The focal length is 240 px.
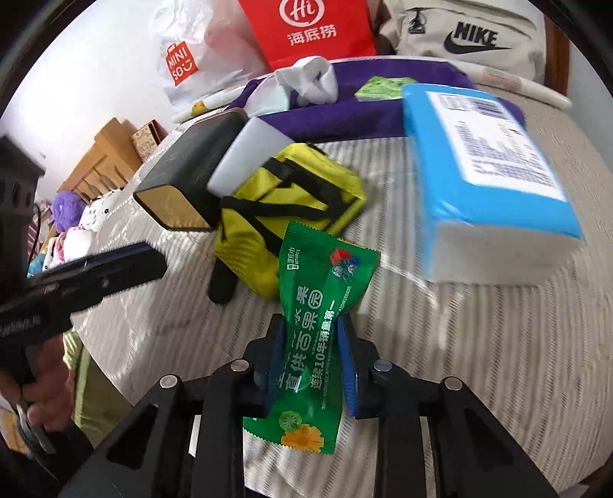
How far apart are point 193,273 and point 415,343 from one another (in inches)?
6.73

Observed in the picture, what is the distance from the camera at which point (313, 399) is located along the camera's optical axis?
0.328ft

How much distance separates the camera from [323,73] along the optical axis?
22.2 cm

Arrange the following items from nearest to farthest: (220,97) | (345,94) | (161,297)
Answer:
(161,297) → (345,94) → (220,97)

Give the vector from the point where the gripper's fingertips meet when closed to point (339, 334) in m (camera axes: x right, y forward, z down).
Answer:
(0.012, -0.022, -0.002)

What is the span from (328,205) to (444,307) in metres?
0.096

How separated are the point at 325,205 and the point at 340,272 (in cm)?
4.9

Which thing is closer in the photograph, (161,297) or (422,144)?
(422,144)

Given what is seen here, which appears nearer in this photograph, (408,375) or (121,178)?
(408,375)

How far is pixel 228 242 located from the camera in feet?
0.466

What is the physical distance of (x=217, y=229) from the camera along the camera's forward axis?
7.73 inches

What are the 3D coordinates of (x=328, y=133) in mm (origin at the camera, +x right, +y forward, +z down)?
(17, 207, -125)

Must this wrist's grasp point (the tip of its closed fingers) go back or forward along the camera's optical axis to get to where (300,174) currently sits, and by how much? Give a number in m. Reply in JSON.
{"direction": "forward", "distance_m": 0.024}

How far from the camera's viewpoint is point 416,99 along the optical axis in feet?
0.418

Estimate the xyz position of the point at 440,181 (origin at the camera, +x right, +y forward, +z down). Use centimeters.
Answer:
(5.5, 8.6, -3.4)

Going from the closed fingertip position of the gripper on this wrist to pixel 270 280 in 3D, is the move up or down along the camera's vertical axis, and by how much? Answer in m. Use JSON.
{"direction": "up", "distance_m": 0.025}

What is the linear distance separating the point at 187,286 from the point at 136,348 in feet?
0.265

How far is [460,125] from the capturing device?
3.96 inches

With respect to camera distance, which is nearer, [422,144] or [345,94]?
[422,144]

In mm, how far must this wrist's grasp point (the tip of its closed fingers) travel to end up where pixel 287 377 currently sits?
35

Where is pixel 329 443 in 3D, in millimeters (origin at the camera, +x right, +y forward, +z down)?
(9, 89, 89)

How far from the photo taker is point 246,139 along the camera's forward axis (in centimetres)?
17.1

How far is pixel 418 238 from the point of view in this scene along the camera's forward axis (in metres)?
0.140

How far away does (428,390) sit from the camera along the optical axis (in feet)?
0.216

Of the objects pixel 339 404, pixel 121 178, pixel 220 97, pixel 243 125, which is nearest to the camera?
pixel 339 404

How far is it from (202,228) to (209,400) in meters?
0.170

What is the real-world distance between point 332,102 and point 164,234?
0.839 feet
